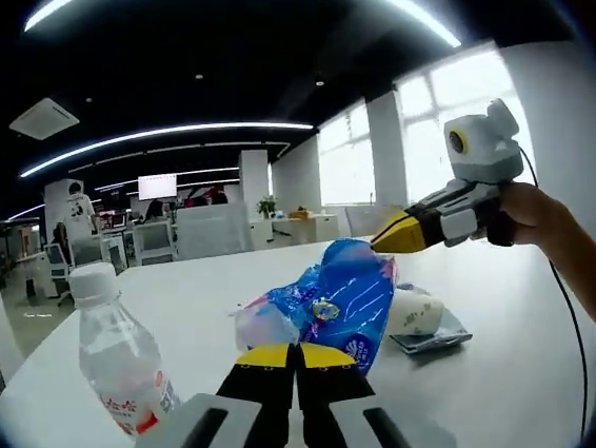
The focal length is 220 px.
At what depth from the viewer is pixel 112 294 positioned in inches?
3.38

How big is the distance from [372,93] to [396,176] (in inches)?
58.66

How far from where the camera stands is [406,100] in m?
2.473

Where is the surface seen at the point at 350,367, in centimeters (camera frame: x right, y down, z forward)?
(2.2, 5.9, 7.7)

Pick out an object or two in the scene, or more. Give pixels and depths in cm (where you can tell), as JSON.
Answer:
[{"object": "flat grey packet", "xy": [436, 338], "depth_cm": 22.2}, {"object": "white table", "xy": [494, 393]}, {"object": "clear water bottle", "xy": [120, 356]}, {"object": "white roll", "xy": [415, 311], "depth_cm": 23.9}, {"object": "blue plastic snack bag", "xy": [341, 298], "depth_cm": 14.4}]

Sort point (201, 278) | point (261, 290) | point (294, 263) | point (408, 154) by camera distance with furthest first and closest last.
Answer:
1. point (408, 154)
2. point (294, 263)
3. point (201, 278)
4. point (261, 290)

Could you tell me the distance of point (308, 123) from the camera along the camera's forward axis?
4672mm

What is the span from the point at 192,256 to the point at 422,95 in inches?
121.41

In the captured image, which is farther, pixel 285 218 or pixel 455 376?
pixel 285 218

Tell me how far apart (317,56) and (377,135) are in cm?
151.1

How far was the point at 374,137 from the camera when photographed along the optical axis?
3206 mm

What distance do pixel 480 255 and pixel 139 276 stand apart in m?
1.274

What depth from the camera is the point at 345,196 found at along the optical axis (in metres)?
4.234

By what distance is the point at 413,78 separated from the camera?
2256 millimetres

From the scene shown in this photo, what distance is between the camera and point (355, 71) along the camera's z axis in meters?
2.627

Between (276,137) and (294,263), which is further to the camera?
(276,137)

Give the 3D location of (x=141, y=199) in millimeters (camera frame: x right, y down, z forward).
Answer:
(-2361, -410, 2757)

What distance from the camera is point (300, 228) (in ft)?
12.645
